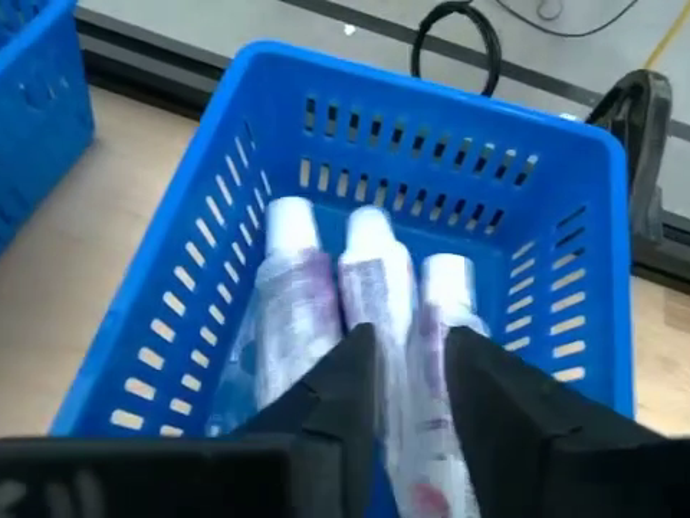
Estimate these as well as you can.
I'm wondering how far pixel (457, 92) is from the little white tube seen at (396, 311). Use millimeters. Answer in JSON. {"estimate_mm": 65}
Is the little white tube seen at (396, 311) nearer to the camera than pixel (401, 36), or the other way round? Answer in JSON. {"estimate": "little white tube seen at (396, 311)"}
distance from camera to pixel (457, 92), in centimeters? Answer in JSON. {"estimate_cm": 13.4}
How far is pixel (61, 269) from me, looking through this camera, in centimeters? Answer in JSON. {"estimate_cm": 16.2}
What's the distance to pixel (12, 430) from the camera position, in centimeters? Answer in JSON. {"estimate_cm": 13.9}
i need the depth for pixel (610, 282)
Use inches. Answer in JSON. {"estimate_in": 4.4}
